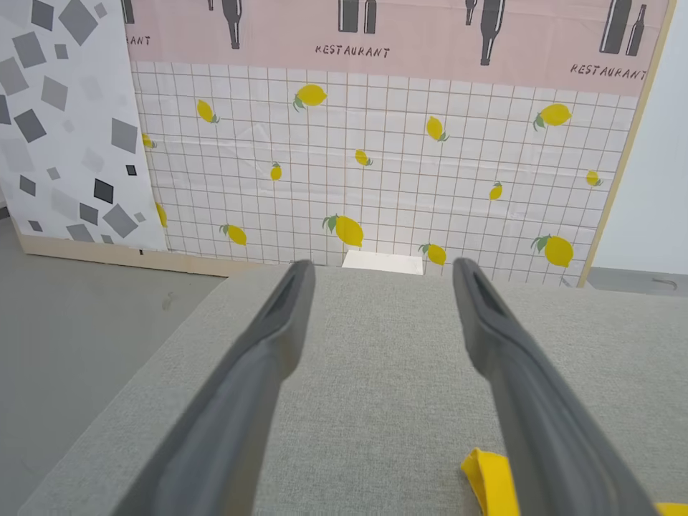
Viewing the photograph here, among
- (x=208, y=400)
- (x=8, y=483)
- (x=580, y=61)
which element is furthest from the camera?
(x=580, y=61)

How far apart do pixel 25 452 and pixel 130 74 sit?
838mm

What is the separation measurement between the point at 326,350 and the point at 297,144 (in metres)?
0.680

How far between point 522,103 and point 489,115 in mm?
78

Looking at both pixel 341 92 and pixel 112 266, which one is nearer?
pixel 341 92

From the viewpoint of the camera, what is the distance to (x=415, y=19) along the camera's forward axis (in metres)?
0.730

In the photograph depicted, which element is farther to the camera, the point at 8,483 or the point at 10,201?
the point at 10,201

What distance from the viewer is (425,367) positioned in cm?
31.6

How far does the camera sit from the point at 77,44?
33.73 inches

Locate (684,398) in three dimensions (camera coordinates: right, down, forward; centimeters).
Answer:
(29.7, 12.4, 27.4)

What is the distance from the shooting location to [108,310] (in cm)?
98.7

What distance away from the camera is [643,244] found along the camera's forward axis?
0.985m

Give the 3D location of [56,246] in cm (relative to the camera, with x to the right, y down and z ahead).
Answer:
(-92.4, -3.9, 116.3)

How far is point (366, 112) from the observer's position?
2.736 feet

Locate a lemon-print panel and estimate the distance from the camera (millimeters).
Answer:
[377, 164], 889 millimeters

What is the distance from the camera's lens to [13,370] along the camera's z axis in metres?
0.801

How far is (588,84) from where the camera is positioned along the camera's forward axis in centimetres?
73.0

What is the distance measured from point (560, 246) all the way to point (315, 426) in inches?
35.53
